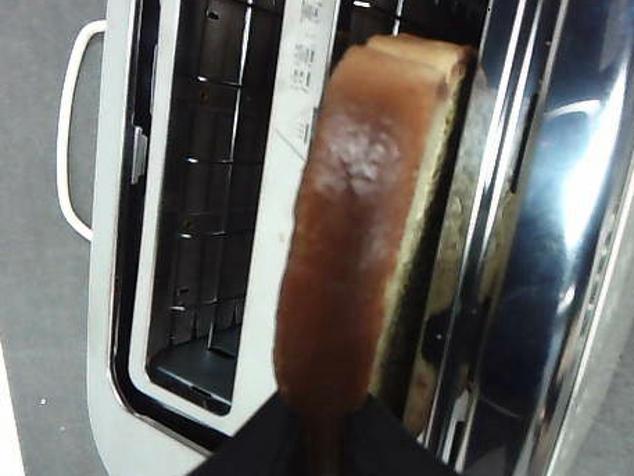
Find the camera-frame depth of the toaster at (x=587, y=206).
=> About 13.3 cm
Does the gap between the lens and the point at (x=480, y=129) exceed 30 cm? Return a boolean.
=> False
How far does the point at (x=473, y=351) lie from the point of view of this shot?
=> About 14.5 cm
